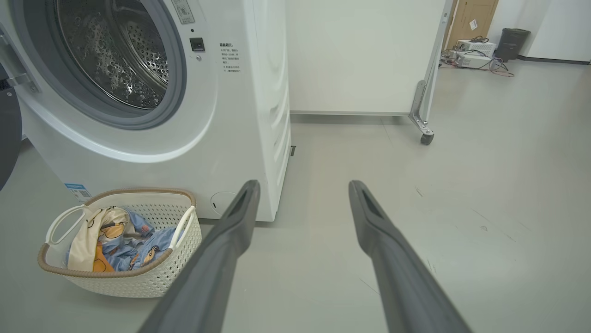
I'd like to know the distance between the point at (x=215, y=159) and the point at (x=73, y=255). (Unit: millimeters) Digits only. 346
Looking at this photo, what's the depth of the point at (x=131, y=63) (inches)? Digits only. 25.0
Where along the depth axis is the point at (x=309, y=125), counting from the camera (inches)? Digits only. 44.2
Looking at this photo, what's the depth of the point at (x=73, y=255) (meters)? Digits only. 0.440
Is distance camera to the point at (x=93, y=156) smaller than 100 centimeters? Yes
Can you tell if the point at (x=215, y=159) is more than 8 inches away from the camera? Yes
